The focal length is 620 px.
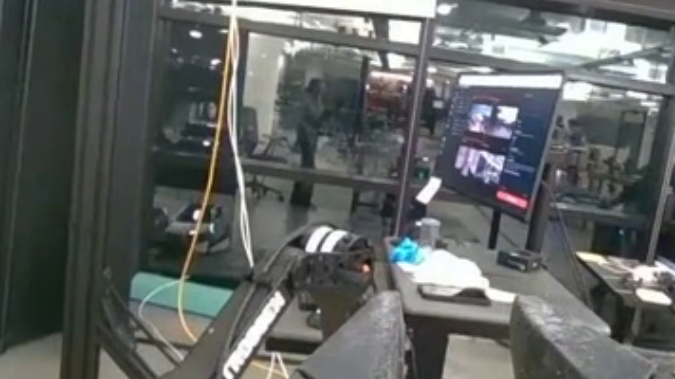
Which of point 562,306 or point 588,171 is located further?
point 588,171

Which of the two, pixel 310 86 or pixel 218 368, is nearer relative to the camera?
pixel 218 368

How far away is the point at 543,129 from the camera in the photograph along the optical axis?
1.221 m

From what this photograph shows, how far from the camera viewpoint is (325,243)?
0.647m

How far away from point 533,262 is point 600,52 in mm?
2219

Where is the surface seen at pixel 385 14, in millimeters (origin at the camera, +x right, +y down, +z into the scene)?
(285, -991, 3504)

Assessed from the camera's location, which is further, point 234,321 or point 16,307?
point 16,307

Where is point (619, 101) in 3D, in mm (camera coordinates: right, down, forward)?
(1633, -513, 3414)

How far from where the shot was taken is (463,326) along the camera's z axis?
1.227 meters

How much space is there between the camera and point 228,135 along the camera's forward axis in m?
3.694

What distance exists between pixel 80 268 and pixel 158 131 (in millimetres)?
3083

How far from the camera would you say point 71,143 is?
2887 mm

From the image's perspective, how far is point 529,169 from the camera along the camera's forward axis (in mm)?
1239

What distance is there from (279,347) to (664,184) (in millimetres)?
2959

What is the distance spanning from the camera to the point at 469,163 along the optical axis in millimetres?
1523

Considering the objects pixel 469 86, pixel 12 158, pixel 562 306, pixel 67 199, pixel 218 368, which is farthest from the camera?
pixel 67 199

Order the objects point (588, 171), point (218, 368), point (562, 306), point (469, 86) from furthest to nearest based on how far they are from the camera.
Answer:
point (588, 171)
point (469, 86)
point (562, 306)
point (218, 368)

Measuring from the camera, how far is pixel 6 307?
9.044ft

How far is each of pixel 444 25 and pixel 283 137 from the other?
112.9cm

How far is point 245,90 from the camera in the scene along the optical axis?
3.664 metres

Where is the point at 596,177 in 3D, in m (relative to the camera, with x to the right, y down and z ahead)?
(1.525, -0.074, 3.471)

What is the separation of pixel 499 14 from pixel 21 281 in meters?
2.751

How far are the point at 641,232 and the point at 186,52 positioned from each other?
9.351 ft
